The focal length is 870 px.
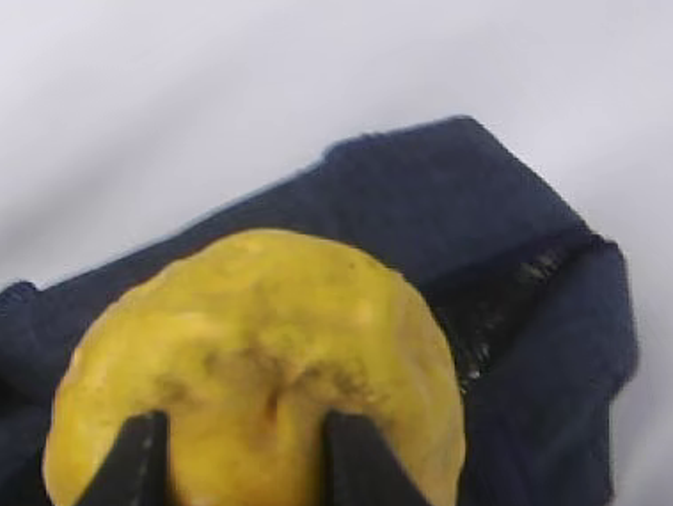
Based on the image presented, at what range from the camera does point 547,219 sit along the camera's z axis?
10.40 inches

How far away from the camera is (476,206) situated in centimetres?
26.1

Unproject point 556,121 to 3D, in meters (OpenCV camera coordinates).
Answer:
(0.119, -0.071, 0.496)

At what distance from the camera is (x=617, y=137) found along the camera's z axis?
0.48 m

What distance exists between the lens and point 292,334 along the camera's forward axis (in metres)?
0.12

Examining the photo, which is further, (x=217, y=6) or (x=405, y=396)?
(x=217, y=6)

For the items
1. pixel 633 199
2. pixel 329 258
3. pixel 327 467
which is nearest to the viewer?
pixel 327 467

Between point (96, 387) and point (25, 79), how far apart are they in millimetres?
522

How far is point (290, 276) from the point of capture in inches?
5.09

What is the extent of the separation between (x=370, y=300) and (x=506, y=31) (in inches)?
17.16

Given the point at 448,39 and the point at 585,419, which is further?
the point at 448,39

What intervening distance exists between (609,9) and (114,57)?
0.31 metres

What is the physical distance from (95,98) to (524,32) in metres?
0.27

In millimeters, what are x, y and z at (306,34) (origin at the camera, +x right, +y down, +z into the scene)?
(-20, -139, 561)

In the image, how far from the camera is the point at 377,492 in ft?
0.31

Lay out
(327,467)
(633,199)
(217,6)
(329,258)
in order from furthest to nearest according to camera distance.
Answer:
1. (217,6)
2. (633,199)
3. (329,258)
4. (327,467)

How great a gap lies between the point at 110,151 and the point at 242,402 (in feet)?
1.50

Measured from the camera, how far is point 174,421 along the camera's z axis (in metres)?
0.11

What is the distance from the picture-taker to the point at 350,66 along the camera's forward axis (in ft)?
1.77

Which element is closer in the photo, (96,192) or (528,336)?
(528,336)

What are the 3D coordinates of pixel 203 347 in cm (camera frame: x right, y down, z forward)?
(-1.8, 1.2, 11.3)

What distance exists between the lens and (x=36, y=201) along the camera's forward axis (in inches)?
20.87

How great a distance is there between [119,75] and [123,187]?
0.303 ft
